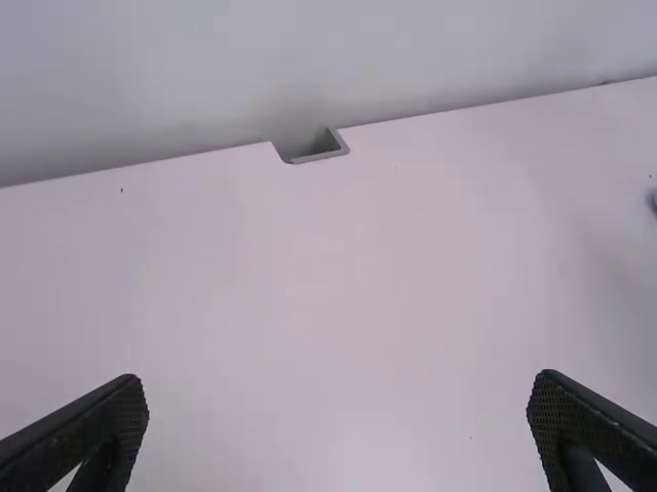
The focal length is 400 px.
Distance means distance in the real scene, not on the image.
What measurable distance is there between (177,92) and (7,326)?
0.184 m

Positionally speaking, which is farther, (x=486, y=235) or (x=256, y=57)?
(x=486, y=235)

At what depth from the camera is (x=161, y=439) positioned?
0.206 metres

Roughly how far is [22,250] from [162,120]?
131mm

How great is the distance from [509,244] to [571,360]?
107mm

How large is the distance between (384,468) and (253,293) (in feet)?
0.434

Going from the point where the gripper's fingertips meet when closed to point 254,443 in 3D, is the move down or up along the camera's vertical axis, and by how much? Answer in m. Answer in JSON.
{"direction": "down", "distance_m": 0.071}

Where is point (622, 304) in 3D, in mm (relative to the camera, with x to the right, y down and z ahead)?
(255, 49, 355)

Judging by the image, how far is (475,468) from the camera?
0.792 feet

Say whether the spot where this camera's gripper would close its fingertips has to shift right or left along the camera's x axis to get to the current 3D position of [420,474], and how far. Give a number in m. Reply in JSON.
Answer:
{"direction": "right", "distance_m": 0.048}

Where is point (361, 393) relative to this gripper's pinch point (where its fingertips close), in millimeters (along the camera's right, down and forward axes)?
(15, 55, 153)

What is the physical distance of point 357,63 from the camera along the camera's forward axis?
35.0 cm

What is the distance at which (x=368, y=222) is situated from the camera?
0.326 metres

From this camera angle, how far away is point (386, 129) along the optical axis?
0.401 m

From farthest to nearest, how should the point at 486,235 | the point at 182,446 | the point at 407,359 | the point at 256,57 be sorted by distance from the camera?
the point at 486,235 → the point at 256,57 → the point at 407,359 → the point at 182,446

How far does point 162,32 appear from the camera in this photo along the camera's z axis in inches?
9.89

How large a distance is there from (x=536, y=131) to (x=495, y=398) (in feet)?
1.127

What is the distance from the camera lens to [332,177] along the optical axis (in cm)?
34.3

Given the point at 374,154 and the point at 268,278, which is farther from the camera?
the point at 374,154

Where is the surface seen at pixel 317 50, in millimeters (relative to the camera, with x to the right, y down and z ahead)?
(-16, -160, 320)

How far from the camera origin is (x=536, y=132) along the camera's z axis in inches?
18.67

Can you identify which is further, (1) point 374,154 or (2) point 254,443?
(1) point 374,154

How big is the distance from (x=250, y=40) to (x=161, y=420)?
0.254m

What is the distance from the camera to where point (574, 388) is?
0.080 metres

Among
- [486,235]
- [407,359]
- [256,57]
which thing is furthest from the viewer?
[486,235]

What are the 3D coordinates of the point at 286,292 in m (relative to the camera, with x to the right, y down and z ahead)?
(-0.034, 0.029, 0.272)

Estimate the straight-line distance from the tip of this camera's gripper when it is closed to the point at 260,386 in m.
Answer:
0.153
